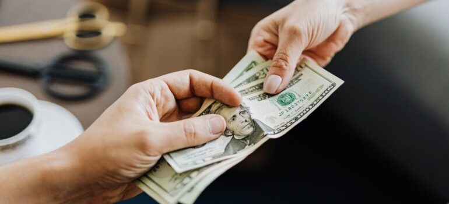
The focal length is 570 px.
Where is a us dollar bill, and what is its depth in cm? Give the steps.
Pixel: (258, 116)
Edges: (172, 165), (332, 74)
Apparent span = sqrt((332 - 172)^2 + (165 - 74)^2) = 184 px
True span: about 14.5 cm
Depth = focal length * true span / apparent span = 570 * 14.5 / 184 = 44.9 cm
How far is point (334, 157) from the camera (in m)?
0.589
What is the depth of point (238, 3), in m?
0.623
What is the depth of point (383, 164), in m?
0.583
